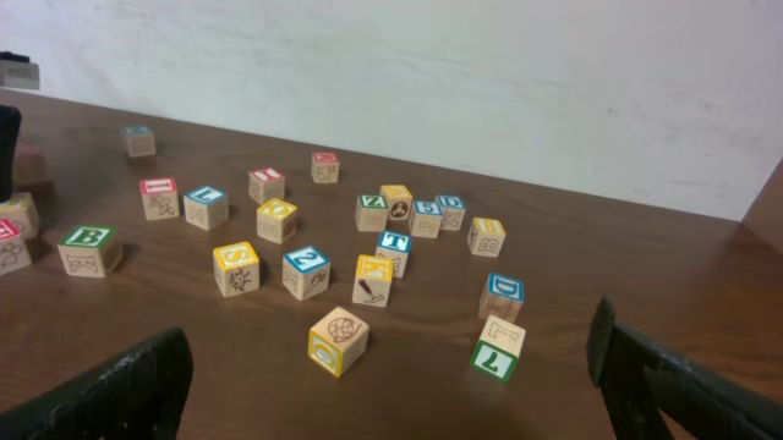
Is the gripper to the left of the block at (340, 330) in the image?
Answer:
no
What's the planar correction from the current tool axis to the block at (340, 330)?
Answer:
left by 33 mm / down by 113 mm
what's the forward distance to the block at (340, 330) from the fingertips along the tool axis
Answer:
~145 mm
